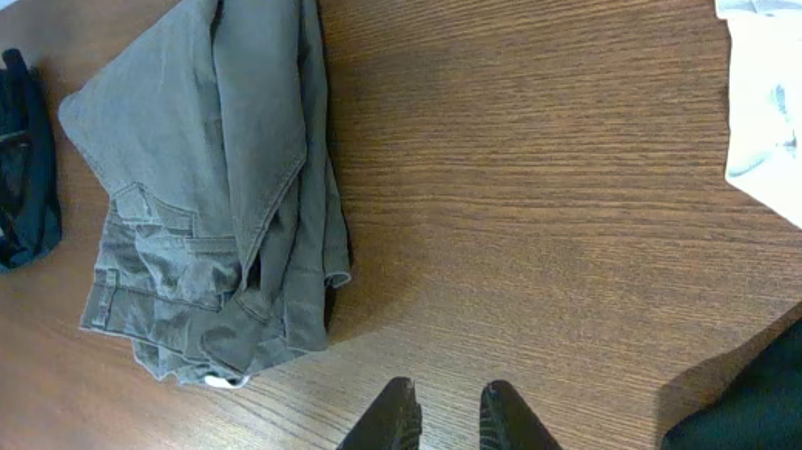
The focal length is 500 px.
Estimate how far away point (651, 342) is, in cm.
23.0
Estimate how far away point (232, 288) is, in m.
0.329
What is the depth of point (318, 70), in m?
0.325
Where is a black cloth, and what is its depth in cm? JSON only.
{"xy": [8, 193], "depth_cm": 42.8}
